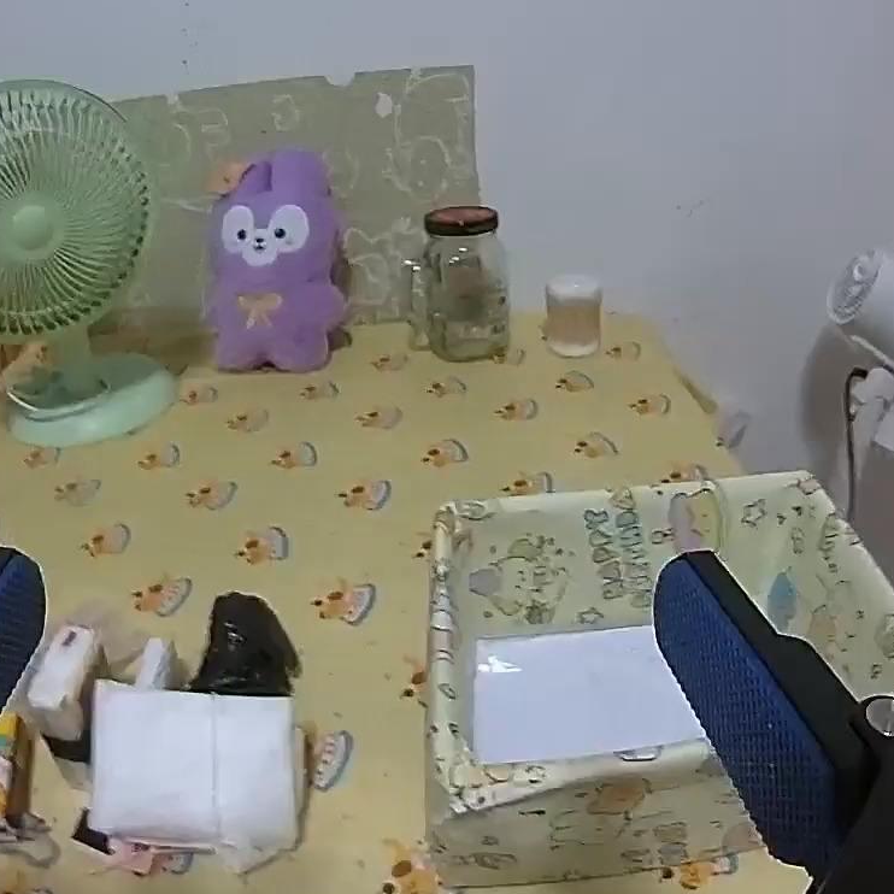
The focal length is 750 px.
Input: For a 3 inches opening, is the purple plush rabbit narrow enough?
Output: nope
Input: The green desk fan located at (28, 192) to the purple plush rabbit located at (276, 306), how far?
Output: 10.6 inches
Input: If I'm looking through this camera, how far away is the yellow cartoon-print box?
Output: 13.3 inches
